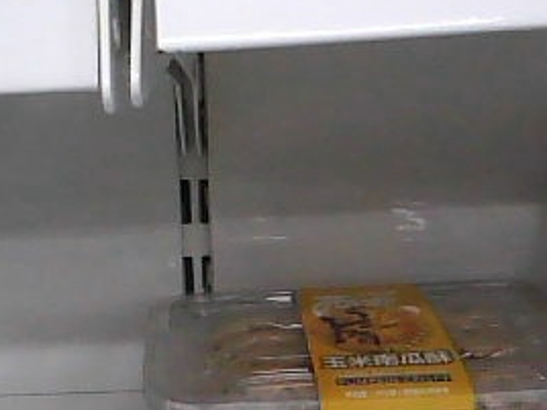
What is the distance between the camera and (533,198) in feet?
2.02

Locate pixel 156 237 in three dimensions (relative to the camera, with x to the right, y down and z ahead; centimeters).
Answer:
(-7.3, 2.0, 61.3)

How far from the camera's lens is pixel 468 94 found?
23.55 inches

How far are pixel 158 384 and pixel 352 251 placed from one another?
17.6cm

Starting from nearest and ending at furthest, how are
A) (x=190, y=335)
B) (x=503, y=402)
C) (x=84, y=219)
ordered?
(x=503, y=402)
(x=190, y=335)
(x=84, y=219)

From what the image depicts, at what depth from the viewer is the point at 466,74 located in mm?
595

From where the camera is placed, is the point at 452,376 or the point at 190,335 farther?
the point at 190,335

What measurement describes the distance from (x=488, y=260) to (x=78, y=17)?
0.44 m

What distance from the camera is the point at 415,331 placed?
20.67 inches

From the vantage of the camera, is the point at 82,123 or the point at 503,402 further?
the point at 82,123

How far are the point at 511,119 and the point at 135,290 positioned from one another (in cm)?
25.0

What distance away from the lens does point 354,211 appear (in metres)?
0.61

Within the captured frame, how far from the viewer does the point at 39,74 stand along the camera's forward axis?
23.0 centimetres

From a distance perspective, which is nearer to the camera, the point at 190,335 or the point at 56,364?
the point at 190,335

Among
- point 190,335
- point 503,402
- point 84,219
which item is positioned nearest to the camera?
point 503,402

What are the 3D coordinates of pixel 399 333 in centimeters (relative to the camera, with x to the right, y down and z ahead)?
(6.6, 6.8, 52.3)

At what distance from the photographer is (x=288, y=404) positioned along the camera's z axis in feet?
1.54

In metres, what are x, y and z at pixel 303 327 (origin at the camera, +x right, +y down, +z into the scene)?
(0.016, 0.067, 0.543)

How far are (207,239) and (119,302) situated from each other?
0.07 m

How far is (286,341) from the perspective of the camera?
52.8 cm

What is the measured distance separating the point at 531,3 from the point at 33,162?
16.70 inches

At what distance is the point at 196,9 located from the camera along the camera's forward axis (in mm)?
221

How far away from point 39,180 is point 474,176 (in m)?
0.26
